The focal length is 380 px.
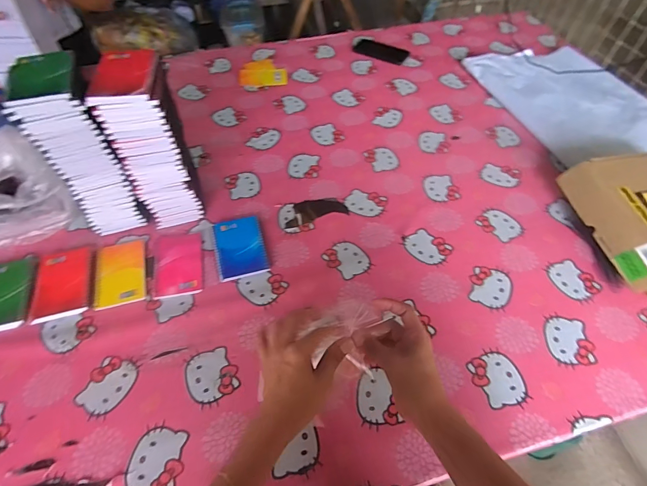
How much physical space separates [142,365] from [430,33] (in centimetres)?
131.6

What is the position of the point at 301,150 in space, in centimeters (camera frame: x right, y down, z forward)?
(-5.3, -22.2, 89.8)

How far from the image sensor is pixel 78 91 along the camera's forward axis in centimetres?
56.4

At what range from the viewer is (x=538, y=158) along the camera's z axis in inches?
34.67

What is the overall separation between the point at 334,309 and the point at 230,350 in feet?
0.597

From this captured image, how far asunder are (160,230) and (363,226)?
403 mm

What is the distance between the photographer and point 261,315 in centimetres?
63.2

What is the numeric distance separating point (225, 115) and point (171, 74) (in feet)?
0.918

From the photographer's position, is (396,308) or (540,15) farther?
(540,15)

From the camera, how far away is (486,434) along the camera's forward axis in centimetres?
53.2

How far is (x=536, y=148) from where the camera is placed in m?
0.897

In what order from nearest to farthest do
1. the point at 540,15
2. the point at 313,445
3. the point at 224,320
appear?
the point at 313,445, the point at 224,320, the point at 540,15

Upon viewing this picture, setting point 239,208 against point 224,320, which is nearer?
point 224,320

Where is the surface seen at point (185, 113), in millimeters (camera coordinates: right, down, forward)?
(-360, -337, 981)

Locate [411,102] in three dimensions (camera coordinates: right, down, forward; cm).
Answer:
(23.8, -38.1, 102.0)

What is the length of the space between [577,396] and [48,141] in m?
0.888

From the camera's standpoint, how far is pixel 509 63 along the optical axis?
1.074m

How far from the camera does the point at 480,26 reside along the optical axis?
50.77 inches

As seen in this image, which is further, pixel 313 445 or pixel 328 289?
pixel 328 289

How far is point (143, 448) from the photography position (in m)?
0.513

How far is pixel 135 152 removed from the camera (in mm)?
608

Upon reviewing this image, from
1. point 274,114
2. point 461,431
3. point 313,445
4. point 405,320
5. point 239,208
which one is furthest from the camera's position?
point 274,114

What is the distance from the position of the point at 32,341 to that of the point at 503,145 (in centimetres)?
103.6
